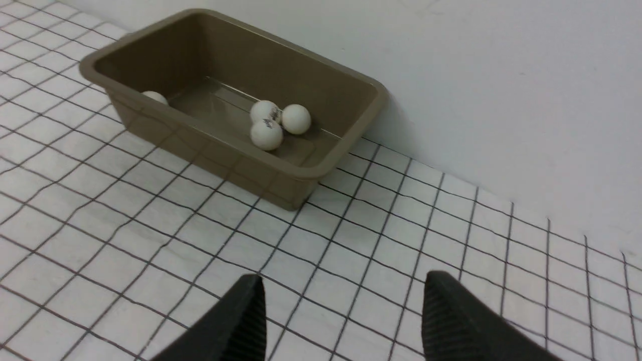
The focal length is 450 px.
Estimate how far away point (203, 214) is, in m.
0.502
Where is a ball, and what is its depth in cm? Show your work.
Position in the image: (297, 121)
Opposite edges: (296, 104), (296, 134)
Size in pixels = 134 − 104 = 30 px
Real size ≈ 4.0 cm
Depth = focal length × real size / size in pixels = 450 × 4.0 / 30 = 60.0 cm
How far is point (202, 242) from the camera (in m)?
0.473
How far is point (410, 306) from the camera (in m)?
0.485
